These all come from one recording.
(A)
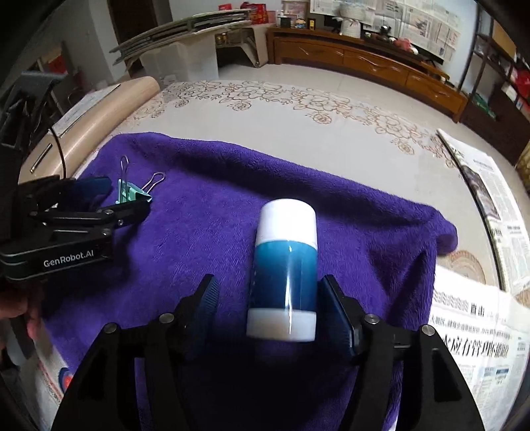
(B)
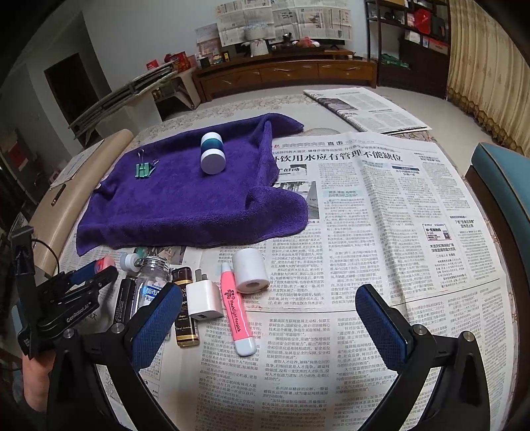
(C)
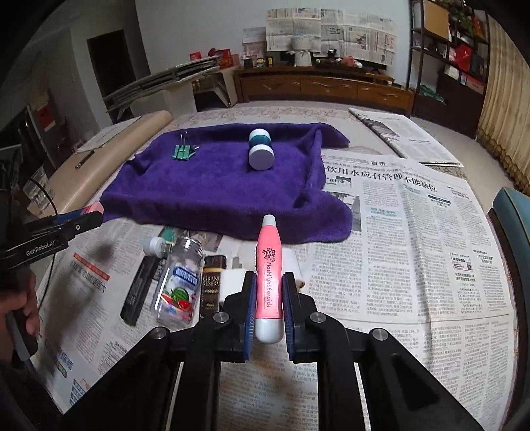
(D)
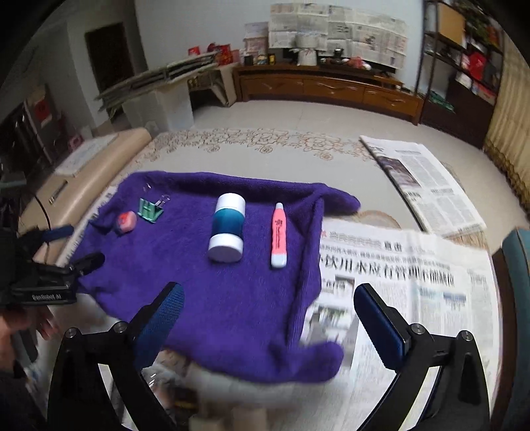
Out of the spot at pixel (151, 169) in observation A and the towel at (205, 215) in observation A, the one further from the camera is the spot at pixel (151, 169) in observation A.
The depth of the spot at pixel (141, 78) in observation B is 0.909 m.
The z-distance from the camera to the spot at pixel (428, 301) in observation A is 0.084 m.
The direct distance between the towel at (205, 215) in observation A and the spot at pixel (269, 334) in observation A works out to 0.103 m.
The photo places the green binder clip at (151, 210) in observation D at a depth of 0.264 m.
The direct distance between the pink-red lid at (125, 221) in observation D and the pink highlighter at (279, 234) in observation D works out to 0.227 m.
